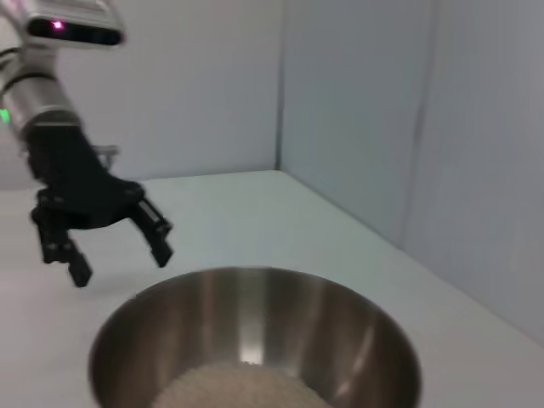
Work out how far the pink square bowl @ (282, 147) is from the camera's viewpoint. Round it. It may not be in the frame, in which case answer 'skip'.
skip

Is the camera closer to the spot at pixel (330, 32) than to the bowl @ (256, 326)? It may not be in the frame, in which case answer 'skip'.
No

